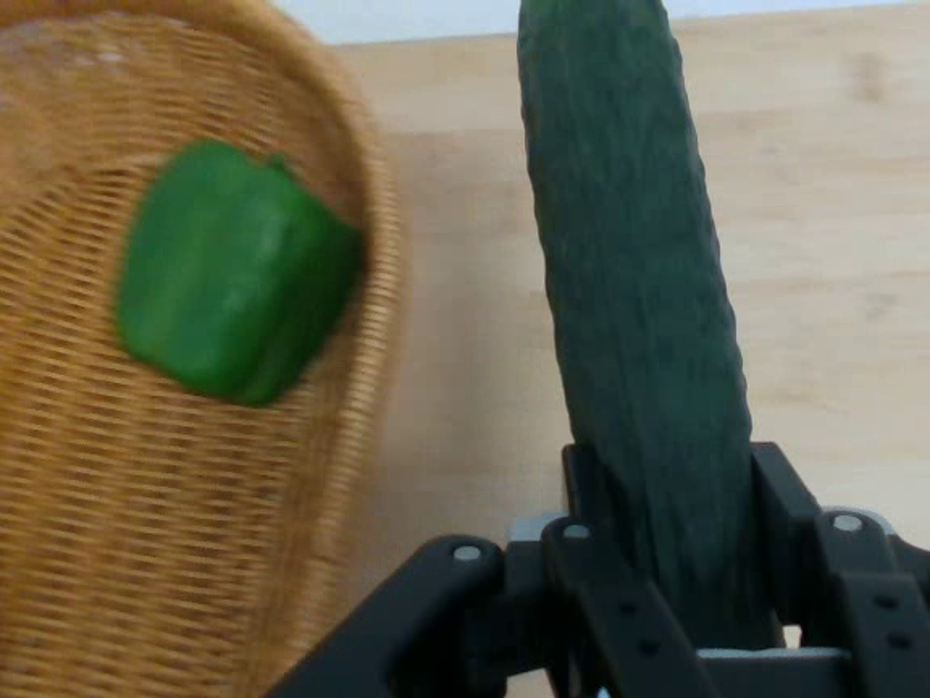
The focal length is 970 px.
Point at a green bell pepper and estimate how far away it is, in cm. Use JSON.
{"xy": [233, 290], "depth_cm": 31.2}
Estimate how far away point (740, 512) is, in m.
0.17
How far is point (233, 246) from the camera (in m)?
0.31
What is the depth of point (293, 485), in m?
0.35
